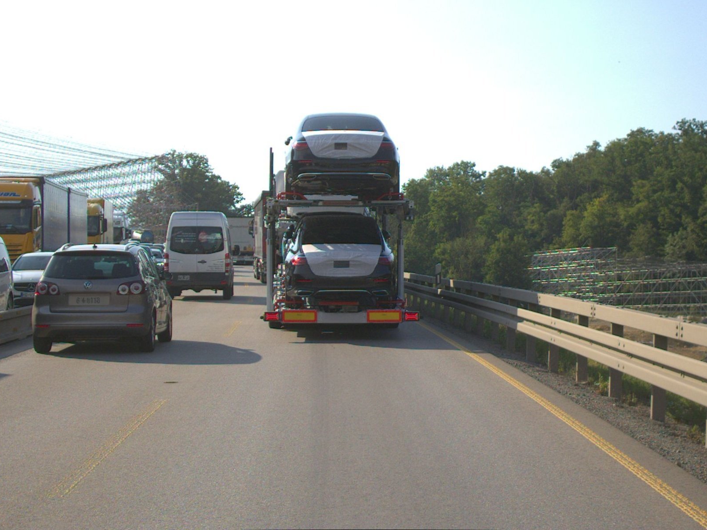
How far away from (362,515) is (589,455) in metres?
2.95

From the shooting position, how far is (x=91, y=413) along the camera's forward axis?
13.5 meters

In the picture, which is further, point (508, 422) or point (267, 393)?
point (267, 393)

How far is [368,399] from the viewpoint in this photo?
14.9 m

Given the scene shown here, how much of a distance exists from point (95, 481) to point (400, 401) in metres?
5.31

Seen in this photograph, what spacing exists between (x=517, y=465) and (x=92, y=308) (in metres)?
11.3

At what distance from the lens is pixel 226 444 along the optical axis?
37.8ft

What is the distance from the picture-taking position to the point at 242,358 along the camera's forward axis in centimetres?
2024

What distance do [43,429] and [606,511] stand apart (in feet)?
17.9

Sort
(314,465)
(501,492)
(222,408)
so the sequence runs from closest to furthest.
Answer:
(501,492) → (314,465) → (222,408)

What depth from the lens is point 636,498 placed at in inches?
357

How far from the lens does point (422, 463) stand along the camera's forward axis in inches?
412

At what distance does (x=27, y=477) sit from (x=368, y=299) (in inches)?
631

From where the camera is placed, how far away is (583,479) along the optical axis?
9783mm

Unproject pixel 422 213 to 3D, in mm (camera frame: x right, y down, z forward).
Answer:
(1185, -869, 25881)

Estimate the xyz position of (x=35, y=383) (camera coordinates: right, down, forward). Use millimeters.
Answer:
(-3463, 1285, 16508)

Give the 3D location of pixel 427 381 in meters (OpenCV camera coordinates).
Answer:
(0.81, 1.28, 16.73)

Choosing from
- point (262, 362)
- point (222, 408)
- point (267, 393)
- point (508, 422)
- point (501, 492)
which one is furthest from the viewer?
point (262, 362)

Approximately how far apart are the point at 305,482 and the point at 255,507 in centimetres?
86

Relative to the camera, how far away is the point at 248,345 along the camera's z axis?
23.2 metres

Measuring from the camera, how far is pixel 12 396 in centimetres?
1503

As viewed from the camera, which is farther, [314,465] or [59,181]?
[59,181]
